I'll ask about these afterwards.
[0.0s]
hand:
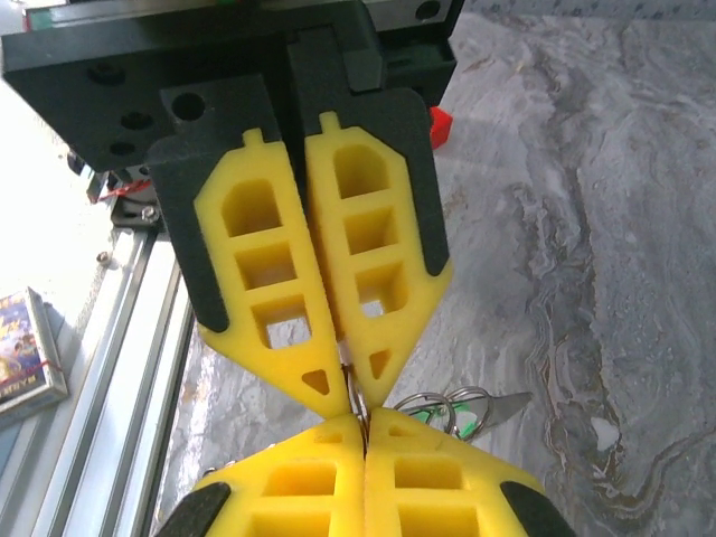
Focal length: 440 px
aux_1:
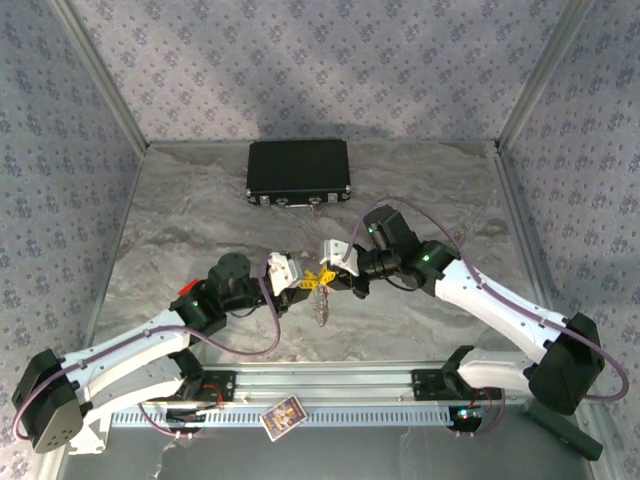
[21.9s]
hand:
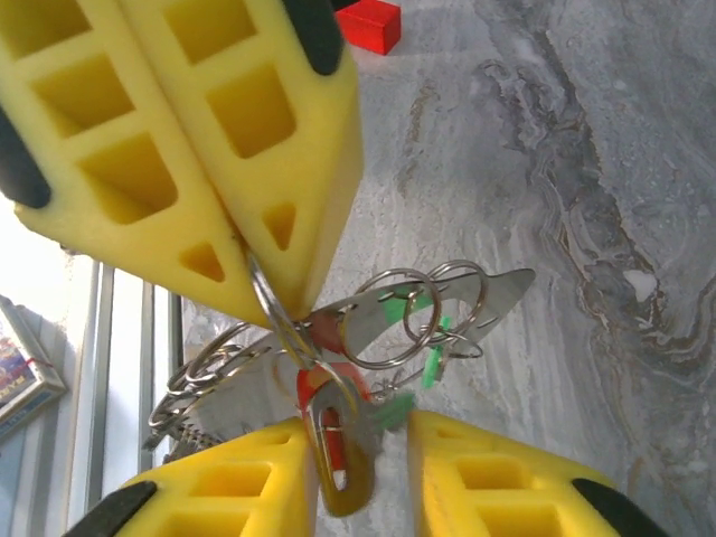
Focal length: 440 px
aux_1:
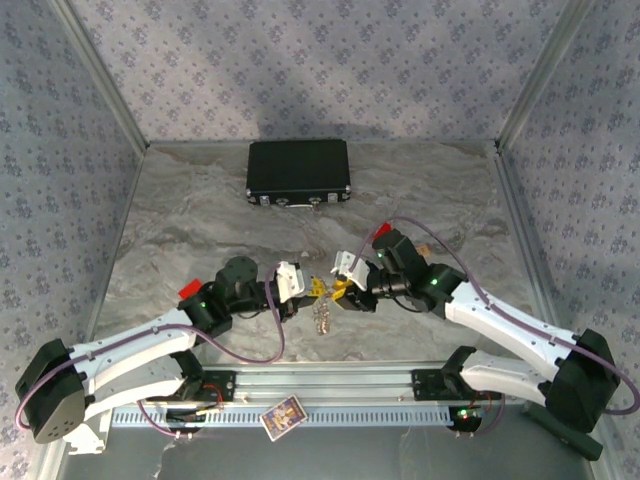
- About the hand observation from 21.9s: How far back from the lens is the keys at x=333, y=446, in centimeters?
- 9.0 cm
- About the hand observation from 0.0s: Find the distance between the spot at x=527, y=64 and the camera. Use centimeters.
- 51.1 cm
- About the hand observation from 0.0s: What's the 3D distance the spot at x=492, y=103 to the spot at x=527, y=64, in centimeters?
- 9.1 cm
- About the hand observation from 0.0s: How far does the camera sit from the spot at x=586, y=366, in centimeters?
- 31.9 cm
